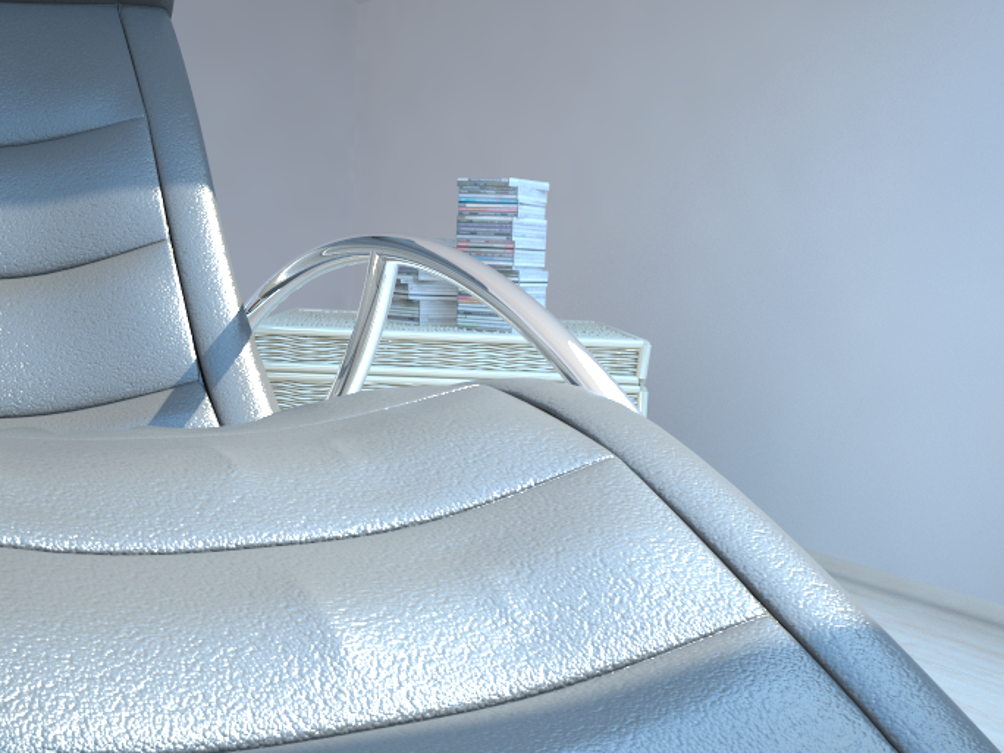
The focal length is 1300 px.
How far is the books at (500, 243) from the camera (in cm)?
258.1
